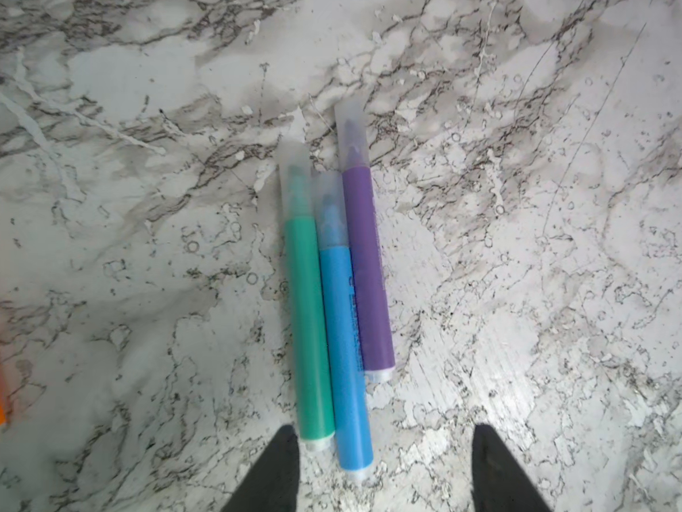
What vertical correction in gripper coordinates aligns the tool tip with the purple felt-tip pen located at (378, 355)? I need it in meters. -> down: 0.044m
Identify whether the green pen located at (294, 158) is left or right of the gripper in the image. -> left
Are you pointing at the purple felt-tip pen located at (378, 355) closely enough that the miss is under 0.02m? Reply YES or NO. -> NO
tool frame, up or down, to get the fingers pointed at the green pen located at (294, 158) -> up
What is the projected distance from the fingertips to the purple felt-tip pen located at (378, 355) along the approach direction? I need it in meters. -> 0.072m
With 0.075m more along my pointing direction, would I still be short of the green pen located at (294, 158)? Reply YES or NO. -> YES
